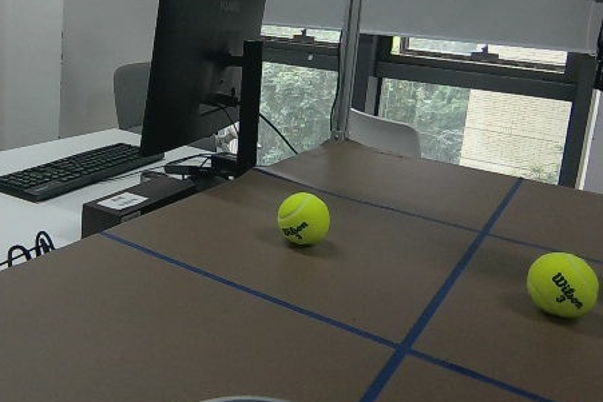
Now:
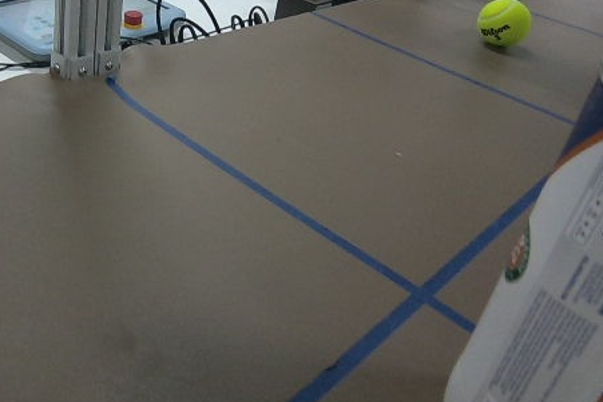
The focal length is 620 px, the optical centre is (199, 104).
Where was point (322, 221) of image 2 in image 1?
out of view
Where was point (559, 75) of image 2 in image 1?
[365, 272]
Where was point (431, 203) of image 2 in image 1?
out of view
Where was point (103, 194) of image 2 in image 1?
out of view
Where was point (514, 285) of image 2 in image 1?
out of view
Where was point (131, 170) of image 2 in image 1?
out of view
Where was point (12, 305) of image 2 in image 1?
out of view
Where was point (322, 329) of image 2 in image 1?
out of view
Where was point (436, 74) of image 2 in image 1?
[228, 295]
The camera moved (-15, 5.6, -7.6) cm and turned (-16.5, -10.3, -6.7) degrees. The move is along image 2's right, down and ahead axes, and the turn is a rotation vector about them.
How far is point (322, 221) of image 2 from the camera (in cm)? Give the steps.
Same point in image 1: out of view, so can't triangulate
Estimated depth ≈ 47.3 cm
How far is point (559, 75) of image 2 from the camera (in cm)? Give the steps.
Same point in image 1: (365, 272)
Lens distortion: small
With the camera's turn undone = (365, 272) rotated by (16.5, 10.3, 6.7) degrees = (471, 119)
Disparity in x = 471 - 559 = -88 px
Pixels from centre = 471 - 199 = 272 px
Depth = (focal length · move right - pixels from centre · move ahead) / disparity = (620 · (-15) - 272 · (-7.6)) / (-88) = (-9300 - (-2067.2)) / (-88) = -7232.8 / (-88) = 82.2 cm
